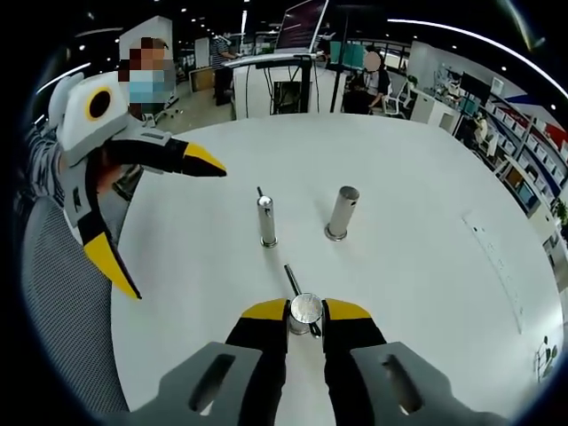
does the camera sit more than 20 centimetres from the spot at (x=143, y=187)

yes

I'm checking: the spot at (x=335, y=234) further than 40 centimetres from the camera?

no

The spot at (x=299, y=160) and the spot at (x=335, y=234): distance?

16.0 centimetres

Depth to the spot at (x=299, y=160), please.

31.2 centimetres

